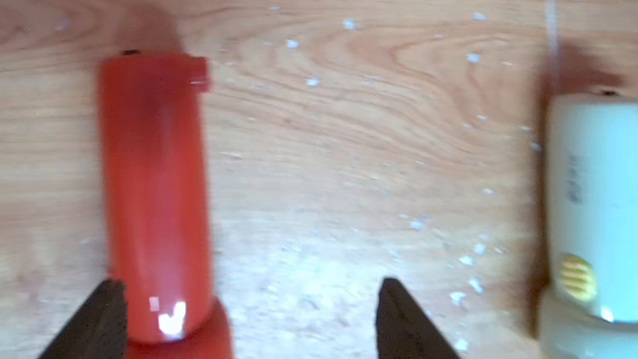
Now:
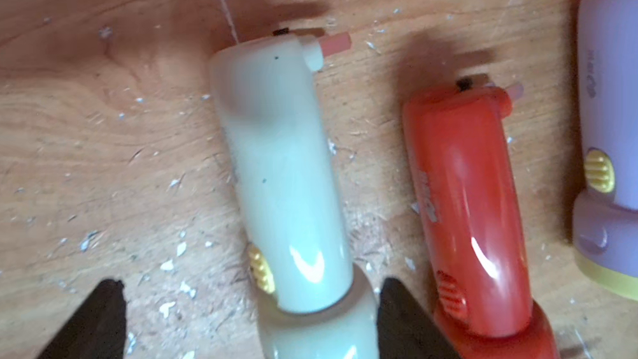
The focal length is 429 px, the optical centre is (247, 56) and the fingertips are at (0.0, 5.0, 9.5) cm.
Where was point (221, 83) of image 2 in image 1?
[571, 123]
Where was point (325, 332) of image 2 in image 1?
[630, 340]
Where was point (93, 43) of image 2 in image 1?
[463, 63]
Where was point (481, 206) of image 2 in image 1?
out of view
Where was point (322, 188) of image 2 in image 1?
out of view
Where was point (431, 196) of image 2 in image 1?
out of view
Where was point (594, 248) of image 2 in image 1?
out of view
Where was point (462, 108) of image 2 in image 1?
out of view
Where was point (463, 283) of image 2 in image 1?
out of view
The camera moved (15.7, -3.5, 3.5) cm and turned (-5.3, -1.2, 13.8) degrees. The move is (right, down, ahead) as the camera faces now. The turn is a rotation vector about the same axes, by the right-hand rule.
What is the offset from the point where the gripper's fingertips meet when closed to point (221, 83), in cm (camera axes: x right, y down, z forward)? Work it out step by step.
Match in image 1: (571, 123)
Lens distortion: small
Without the rotation = (571, 123) rotated by (5.3, 1.2, -13.8) degrees = (587, 3)
Shift in x = 587 - 221 = 366 px
Pixels from centre = 587 - 247 = 340 px
Depth = (focal length × move right - pixels from centre × move ahead) / shift = (429 × 15.7 - 340 × 3.5) / 366 = (6735.3 - 1190) / 366 = 5545.3 / 366 = 15.2 cm
Right of the camera = (x - centre x) × depth / focal length = (221 - 247) × 15.2 / 429 = -0.9 cm
Down from the camera = (y - centre y) × depth / focal length = (83 - 56) × 15.2 / 429 = 1.0 cm
Offset = (right, down, depth) - fingertips = (-0.9, 1.0, 15.2) - (0.0, 5.0, 9.5) = (-0.9, -4.0, 5.7) cm
Between the fingers? no
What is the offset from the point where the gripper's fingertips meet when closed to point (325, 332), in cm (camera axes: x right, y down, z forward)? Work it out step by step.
Match in image 1: (630, 340)
Lens distortion: small
Without the rotation = (630, 340) rotated by (5.3, 1.2, -13.8) degrees = (680, 196)
Shift in x = 680 - 325 = 355 px
Pixels from centre = 680 - 247 = 433 px
Depth = (focal length × move right - pixels from centre × move ahead) / shift = (429 × 15.7 - 433 × 3.5) / 355 = (6735.3 - 1515.5) / 355 = 5219.8 / 355 = 14.7 cm
Right of the camera ≈ 2.7 cm
Down from the camera ≈ 8.9 cm
Offset = (right, down, depth) - fingertips = (2.7, 8.9, 14.7) - (0.0, 5.0, 9.5) = (2.7, 3.9, 5.2) cm
Between the fingers? no
